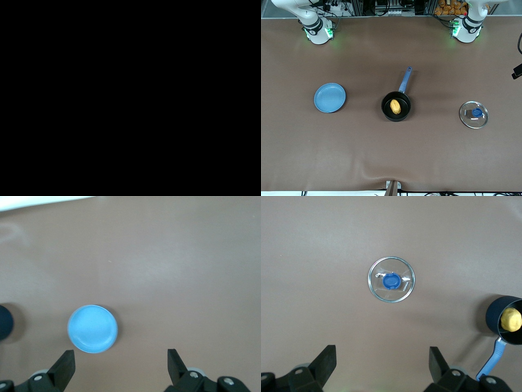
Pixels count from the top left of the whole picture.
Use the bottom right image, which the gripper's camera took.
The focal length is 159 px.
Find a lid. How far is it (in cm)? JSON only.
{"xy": [392, 279], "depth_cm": 53.9}
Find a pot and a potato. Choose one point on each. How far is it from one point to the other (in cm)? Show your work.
Pot: at (498, 319), depth ≈ 53.9 cm
Potato: at (510, 319), depth ≈ 54.9 cm
Offset in the image plane ≈ 4.9 cm
Depth offset = 54.9 − 53.9 = 1.0 cm
Straight-line distance = √(offset in the image plane² + depth offset²) = √(4.9² + 1.0²) = 5.0 cm
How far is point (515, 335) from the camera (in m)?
0.585
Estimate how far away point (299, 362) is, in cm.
65.3
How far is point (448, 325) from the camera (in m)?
0.627
